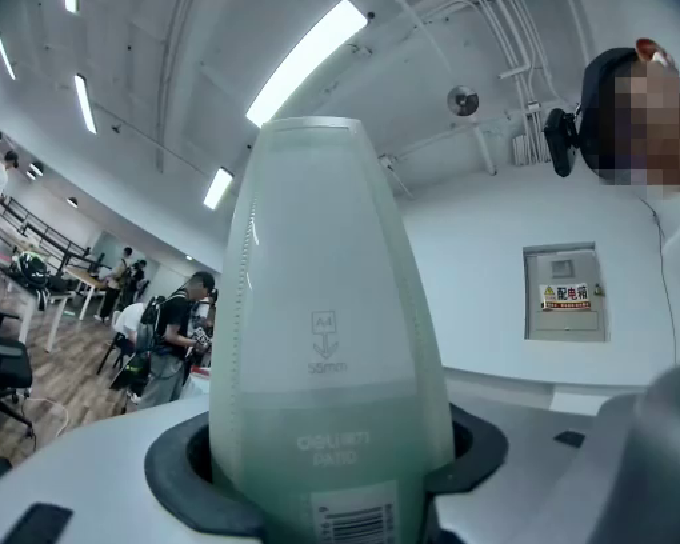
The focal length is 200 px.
camera to the spot at pixel <439, 164> distance pls
Round it. Use a full sentence.
The spot at pixel <439, 164> is at a depth of 1.7 meters.
how far is it the spot at pixel <148, 280> to the spot at pixel <226, 171>
Round it. Use a full sentence.
Going straight from the spot at pixel <148, 280> to the spot at pixel <226, 171> covers 4.5 meters.
Which is nearer to the camera, would you say: the spot at pixel <212, 184> or the spot at pixel <167, 282>? Use a full sentence.
Between the spot at pixel <167, 282> and the spot at pixel <212, 184>, the nearer to the camera turns out to be the spot at pixel <212, 184>.
Report the depth value at the spot at pixel <226, 171>. Round it. Use a full sentence.
Along the camera's viewing axis, the spot at pixel <226, 171> is 2.1 meters out.
Depth of the spot at pixel <402, 138> from the viewer? Round it. Use a full sentence.
The spot at pixel <402, 138> has a depth from the camera of 1.8 meters.
